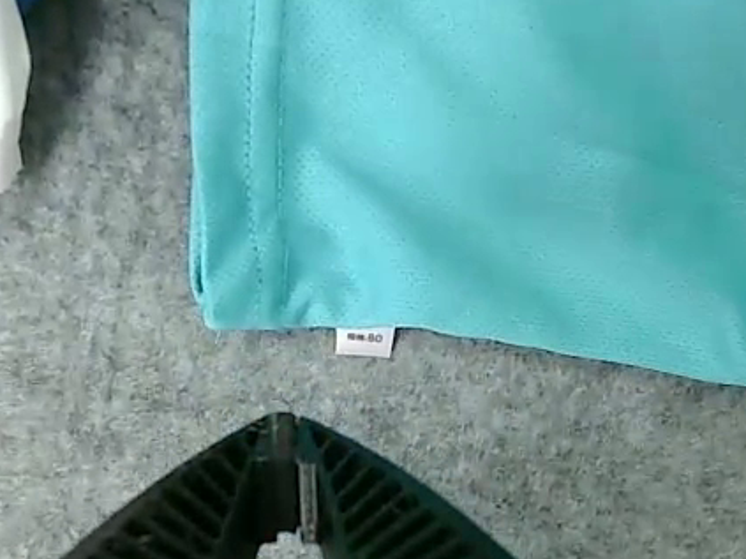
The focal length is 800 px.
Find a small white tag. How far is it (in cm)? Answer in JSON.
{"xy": [367, 342], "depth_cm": 20.0}
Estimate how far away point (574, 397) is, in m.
0.205
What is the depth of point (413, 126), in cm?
18.1
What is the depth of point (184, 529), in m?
0.102
